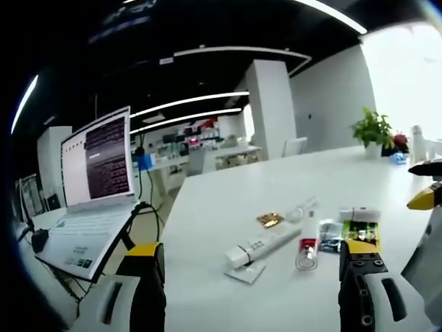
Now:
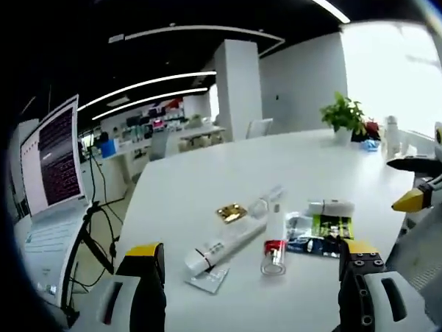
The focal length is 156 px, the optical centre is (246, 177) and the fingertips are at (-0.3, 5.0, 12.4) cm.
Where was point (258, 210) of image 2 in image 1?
[295, 217]
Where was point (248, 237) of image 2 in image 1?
[286, 238]
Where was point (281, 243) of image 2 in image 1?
[314, 240]
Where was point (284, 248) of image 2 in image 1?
[317, 246]
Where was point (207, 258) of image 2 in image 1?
[248, 253]
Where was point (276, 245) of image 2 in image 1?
[310, 242]
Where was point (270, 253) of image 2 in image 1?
[304, 250]
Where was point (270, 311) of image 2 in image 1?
[301, 300]
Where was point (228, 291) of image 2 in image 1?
[264, 283]
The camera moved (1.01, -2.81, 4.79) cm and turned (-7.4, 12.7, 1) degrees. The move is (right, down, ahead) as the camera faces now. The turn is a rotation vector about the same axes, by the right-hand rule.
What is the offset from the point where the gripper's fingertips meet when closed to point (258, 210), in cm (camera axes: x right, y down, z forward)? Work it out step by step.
Match in image 1: (295, 217)
Lens distortion: too large to triangulate
Depth ≈ 37.1 cm
Right of the camera = (x - centre x) · depth / focal length = (258 - 246) · 37.1 / 156 = 2.9 cm
Down from the camera = (y - centre y) · depth / focal length = (210 - 177) · 37.1 / 156 = 7.8 cm
From the fingertips = (right, down, depth) - fingertips = (2.9, 7.8, 37.1) - (-0.3, 5.0, 12.4) = (3.2, 2.8, 24.7) cm
Between the fingers? no
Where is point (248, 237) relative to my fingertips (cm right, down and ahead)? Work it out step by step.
Match in image 1: (286, 238)
Lens distortion: too large to triangulate
Depth ≈ 29.2 cm
Right of the camera ≈ 0.4 cm
Down from the camera ≈ 11.8 cm
From the fingertips = (right, down, depth) - fingertips = (0.4, 11.8, 29.2) - (-0.3, 5.0, 12.4) = (0.7, 6.8, 16.8) cm
Between the fingers? no
